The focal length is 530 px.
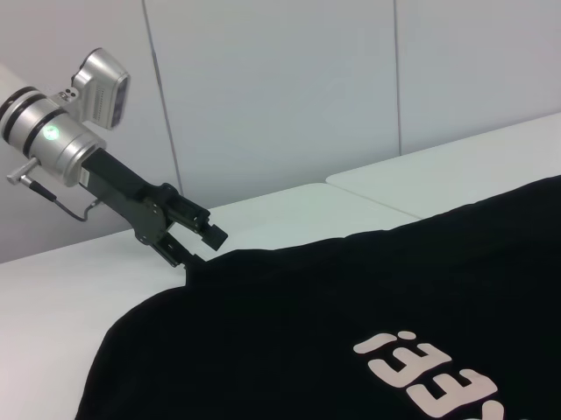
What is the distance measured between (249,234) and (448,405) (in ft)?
1.233

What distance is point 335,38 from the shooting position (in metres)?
0.846

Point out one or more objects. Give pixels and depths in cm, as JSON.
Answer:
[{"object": "pale wall", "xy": [280, 87], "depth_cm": 83.5}]

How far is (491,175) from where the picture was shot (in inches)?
30.10

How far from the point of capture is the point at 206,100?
0.795m

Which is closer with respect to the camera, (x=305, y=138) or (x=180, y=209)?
(x=180, y=209)

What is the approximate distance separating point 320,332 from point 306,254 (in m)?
0.155

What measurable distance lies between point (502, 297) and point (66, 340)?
380mm

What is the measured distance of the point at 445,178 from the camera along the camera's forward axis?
2.548ft

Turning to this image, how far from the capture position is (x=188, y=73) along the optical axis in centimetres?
77.5

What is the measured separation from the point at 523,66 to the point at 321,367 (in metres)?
0.842

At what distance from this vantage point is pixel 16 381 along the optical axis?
425 mm

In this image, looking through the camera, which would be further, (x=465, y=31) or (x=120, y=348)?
(x=465, y=31)

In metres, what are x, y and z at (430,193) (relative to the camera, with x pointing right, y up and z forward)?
(0.196, 0.023, 0.722)

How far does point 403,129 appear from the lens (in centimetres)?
94.6

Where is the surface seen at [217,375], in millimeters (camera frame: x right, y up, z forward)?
(-50, -121, 391)

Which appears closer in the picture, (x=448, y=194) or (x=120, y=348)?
(x=120, y=348)

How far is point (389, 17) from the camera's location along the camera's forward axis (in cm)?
87.2
